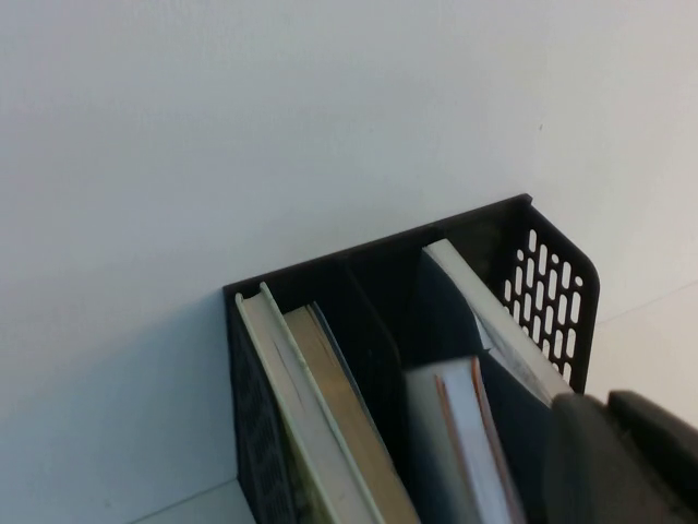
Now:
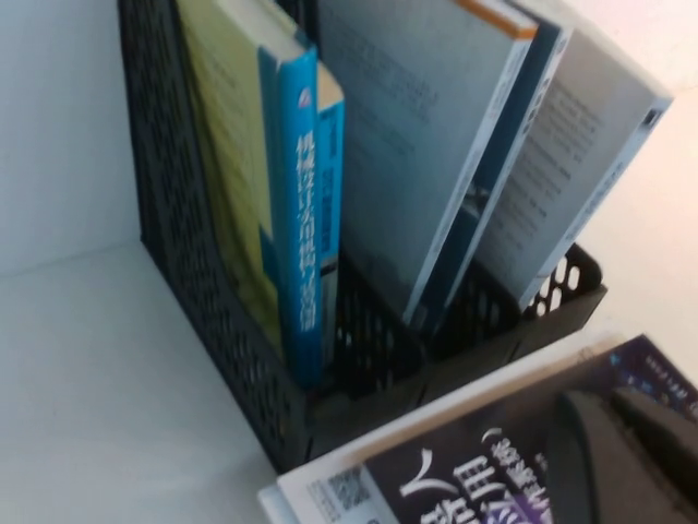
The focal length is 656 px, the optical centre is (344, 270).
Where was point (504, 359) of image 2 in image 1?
out of view
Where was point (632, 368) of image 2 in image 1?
out of view
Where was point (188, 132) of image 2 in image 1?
[288, 497]
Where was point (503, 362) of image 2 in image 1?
out of view
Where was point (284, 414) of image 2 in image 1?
out of view
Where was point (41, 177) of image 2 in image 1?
[159, 459]
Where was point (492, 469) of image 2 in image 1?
out of view
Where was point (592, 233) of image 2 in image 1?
hidden
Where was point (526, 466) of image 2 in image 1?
out of view
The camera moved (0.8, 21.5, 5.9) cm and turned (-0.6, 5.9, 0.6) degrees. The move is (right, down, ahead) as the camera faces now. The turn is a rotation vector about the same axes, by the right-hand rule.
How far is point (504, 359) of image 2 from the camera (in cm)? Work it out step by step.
Same point in image 1: out of view, so can't triangulate
Depth by eye ≈ 46.8 cm
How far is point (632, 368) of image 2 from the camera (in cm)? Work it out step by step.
Same point in image 1: out of view, so can't triangulate
Depth by eye ≈ 46.9 cm
